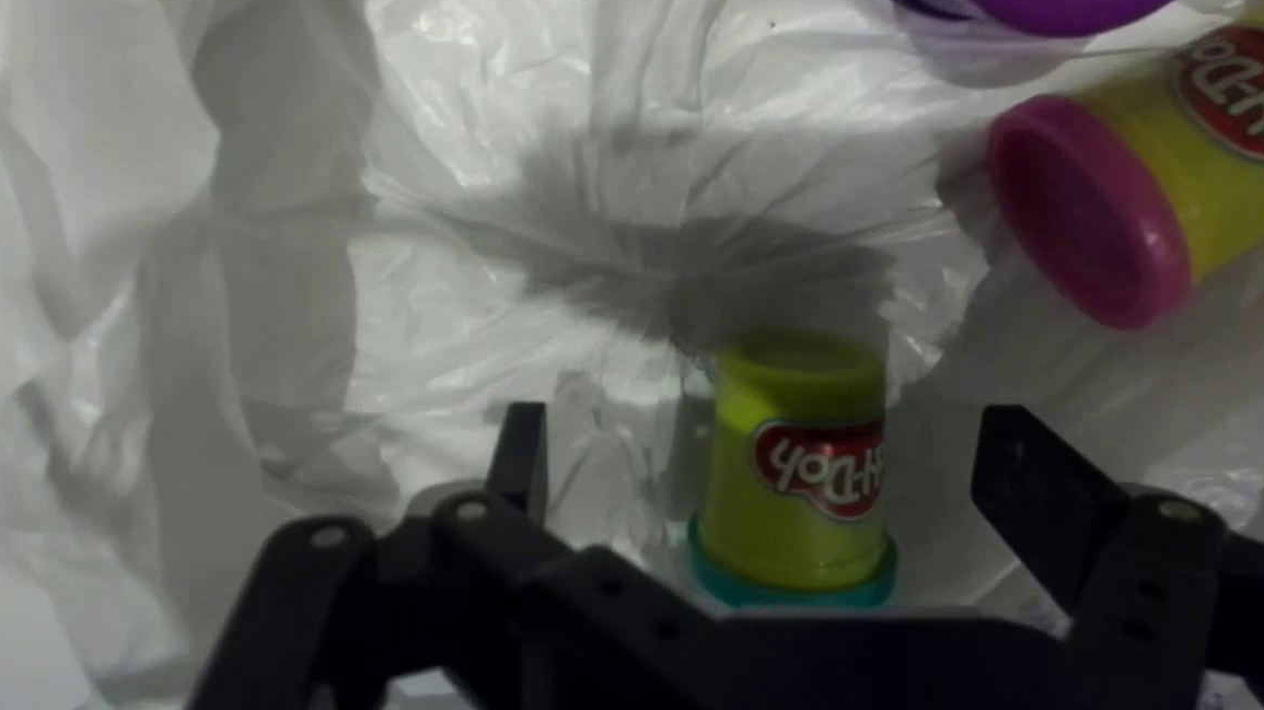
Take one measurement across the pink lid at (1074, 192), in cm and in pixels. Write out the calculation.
True size: about 4.6 cm
Opposite edges: (1016, 107), (1158, 314)
Apparent size = sqrt((1158 - 1016)^2 + (314 - 107)^2) = 251 px
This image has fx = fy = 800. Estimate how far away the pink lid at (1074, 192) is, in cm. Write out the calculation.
Distance = focal length * true size / apparent size = 800 * 4.6 / 251 = 14.7 cm
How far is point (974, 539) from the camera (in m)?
0.208
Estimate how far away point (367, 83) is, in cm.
18.4
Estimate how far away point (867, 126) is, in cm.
17.9
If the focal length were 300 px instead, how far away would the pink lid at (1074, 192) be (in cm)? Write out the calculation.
Distance = focal length * true size / apparent size = 300 * 4.6 / 251 = 5.5 cm
